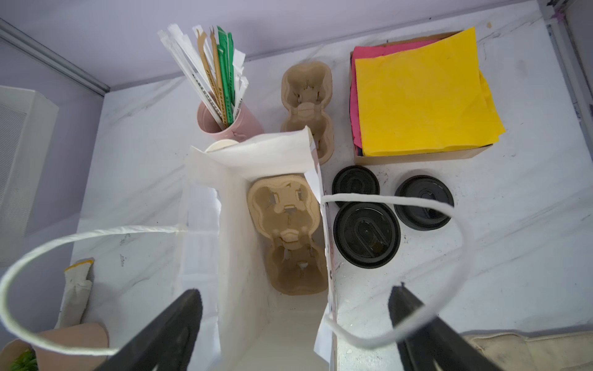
[INFO] the takeout coffee at (366, 234) ↔ pixel (529, 204) distance: 296 millimetres
[INFO] distance camera to the paper bag at (206, 224): 211 millimetres
[INFO] the takeout coffee at (366, 234) observed depth: 277 millimetres
[INFO] depth of pixel (187, 347): 84 millimetres
[INFO] distance camera to pixel (51, 91): 561 millimetres
